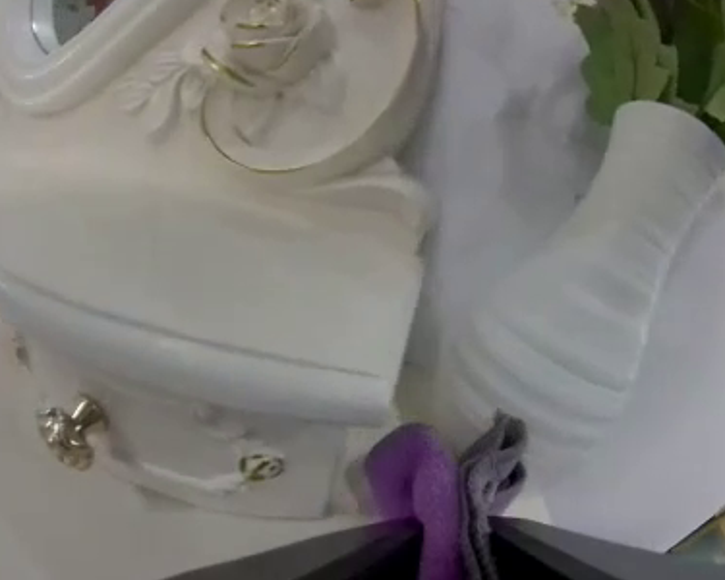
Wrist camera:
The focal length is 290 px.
- Say whether the small drawer at (200, 453) is located less than 12 cm from the camera that shot this. Write 1 for yes and 0 for no. If something is missing from the image, reply "none".
- 1
